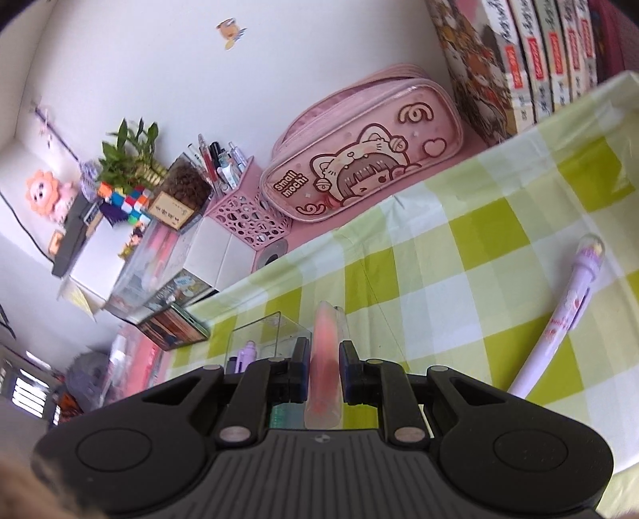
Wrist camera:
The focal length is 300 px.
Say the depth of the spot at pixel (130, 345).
I'd estimate 626 mm.

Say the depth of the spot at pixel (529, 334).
I'd estimate 145 mm.

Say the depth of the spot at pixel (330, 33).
I'd estimate 236 mm.

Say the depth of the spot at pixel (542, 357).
I'd estimate 124 mm.

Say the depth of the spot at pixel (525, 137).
I'd estimate 154 mm.

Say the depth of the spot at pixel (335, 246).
I'd estimate 294 mm.

